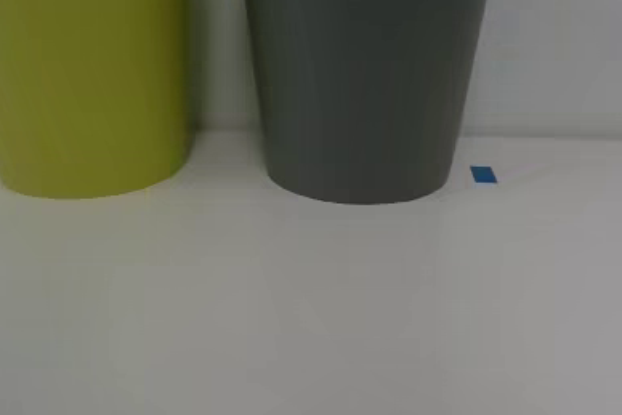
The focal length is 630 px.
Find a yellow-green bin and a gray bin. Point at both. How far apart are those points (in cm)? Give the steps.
Yellow-green bin: pixel (66, 12), depth ≈ 41.1 cm
Gray bin: pixel (364, 12), depth ≈ 40.1 cm
Offset across the image ≈ 19.5 cm
Depth offset = 41.1 - 40.1 = 1.0 cm
Straight-line distance = sqrt(offset across the image^2 + depth offset^2) = sqrt(19.5^2 + 1.0^2) = 19.5 cm
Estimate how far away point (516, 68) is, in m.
0.60
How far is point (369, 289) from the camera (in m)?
0.38
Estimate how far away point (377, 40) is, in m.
0.41
